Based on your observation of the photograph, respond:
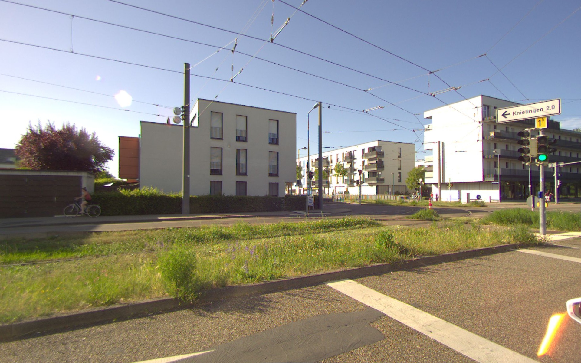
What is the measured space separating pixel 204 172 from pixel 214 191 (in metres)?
3.76

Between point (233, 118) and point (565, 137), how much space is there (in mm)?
68819

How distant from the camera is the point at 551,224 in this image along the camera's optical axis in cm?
1147

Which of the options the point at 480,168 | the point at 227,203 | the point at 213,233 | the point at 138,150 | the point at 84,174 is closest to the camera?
the point at 213,233

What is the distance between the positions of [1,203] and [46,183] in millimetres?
2597

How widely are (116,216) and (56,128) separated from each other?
12726 millimetres

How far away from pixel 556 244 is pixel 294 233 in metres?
7.00

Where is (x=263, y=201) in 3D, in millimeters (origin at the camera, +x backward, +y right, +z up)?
(-23449, -2293, -1328)

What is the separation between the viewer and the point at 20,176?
1862cm

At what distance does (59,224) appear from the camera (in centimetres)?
1247

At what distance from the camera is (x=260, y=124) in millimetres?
27641

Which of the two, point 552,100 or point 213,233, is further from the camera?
point 552,100

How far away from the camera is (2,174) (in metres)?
16.2

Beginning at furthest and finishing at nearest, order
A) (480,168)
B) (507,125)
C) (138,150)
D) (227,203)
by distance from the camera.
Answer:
(507,125) > (480,168) > (138,150) > (227,203)

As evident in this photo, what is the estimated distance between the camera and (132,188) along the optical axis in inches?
757

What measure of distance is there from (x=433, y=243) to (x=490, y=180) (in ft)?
156

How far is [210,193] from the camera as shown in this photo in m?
21.4

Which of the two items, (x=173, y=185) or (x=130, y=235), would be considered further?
(x=173, y=185)

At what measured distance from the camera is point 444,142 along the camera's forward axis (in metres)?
52.9

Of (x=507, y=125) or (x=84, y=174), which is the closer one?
(x=84, y=174)

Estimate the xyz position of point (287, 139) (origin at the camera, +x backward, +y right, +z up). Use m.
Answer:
(-29.09, -0.52, 4.10)

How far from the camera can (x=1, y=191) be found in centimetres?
1618

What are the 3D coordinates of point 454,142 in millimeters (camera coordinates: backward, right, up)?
(-51262, 27766, 6866)
